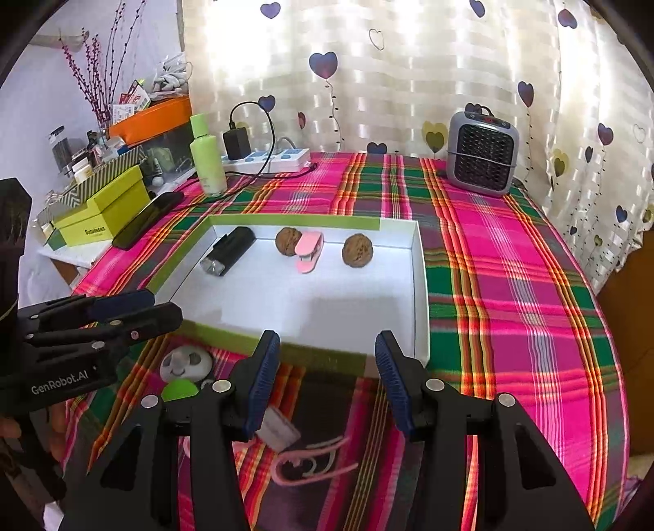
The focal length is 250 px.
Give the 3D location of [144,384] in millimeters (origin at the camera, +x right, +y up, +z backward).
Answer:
(-157, -96, -160)

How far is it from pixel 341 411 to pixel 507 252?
0.25 meters

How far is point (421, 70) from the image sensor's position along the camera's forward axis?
369 millimetres

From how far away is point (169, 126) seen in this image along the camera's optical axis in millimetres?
445

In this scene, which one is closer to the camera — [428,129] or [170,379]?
[170,379]

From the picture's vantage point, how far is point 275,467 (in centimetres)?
10.8

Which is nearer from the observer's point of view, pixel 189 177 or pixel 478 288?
pixel 478 288

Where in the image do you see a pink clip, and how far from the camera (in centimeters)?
[307, 251], 22.6 centimeters

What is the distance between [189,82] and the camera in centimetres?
40.7

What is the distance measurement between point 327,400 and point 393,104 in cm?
55.1

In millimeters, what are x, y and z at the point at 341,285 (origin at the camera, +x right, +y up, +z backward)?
(14, -10, -225)

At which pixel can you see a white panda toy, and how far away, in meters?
(186, 362), 0.157 meters

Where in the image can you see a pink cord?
(281, 471)

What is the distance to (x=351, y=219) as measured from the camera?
0.799 ft

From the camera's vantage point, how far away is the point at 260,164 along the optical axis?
442mm

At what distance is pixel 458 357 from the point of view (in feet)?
0.53

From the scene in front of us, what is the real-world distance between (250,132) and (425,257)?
560mm

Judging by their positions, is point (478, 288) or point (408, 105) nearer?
point (478, 288)

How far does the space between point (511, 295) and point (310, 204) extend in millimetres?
274

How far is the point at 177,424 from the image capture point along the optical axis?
6.0cm
